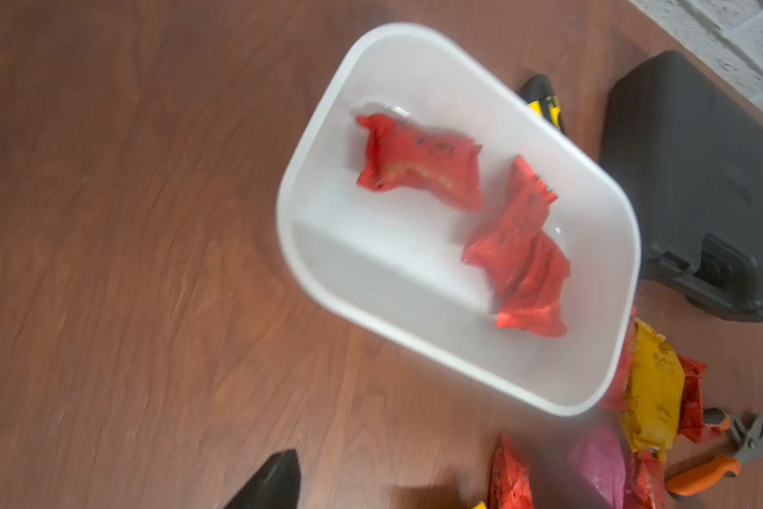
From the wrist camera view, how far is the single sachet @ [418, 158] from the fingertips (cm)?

around 17.1cm

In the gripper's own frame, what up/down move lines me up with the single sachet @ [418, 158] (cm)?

4.2cm up

